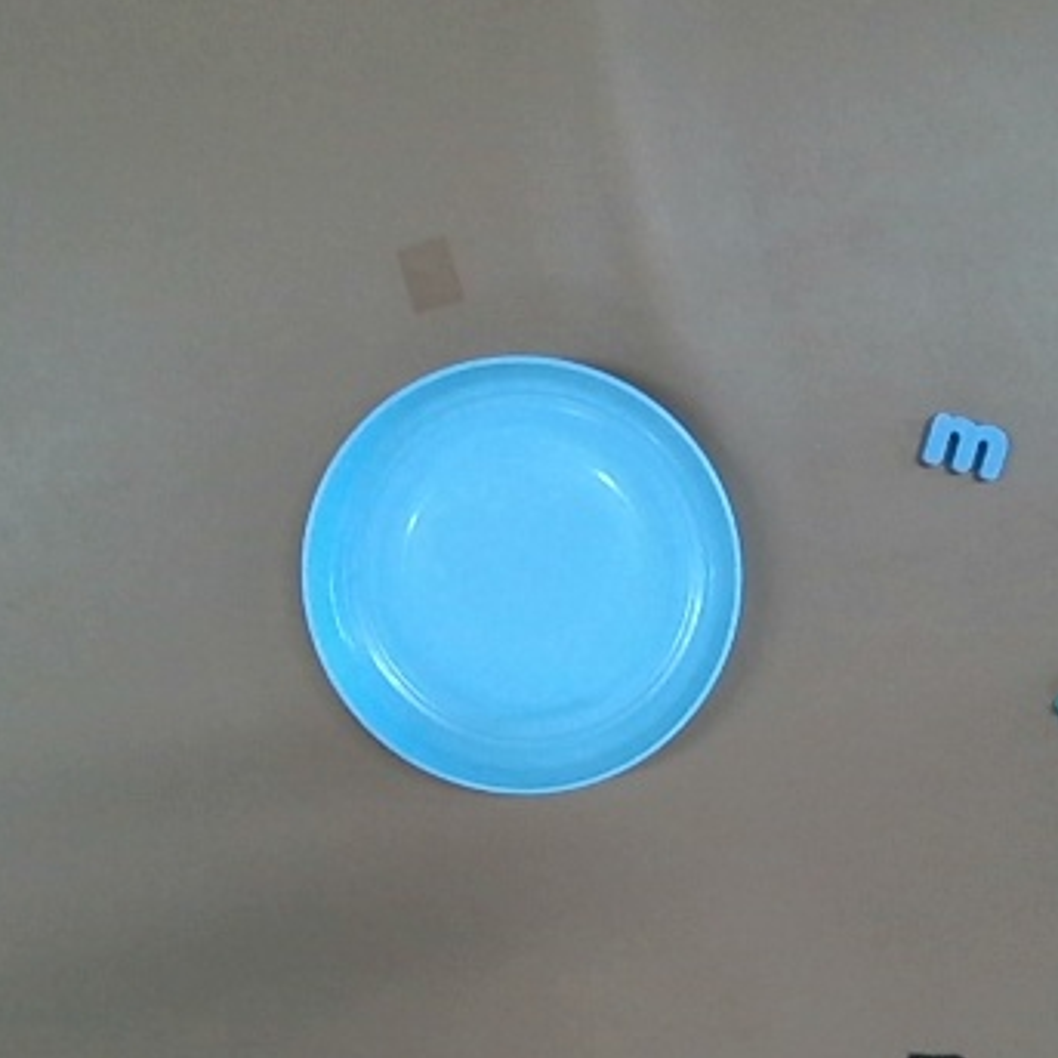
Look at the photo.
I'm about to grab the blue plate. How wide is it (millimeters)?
roughly 199 millimetres

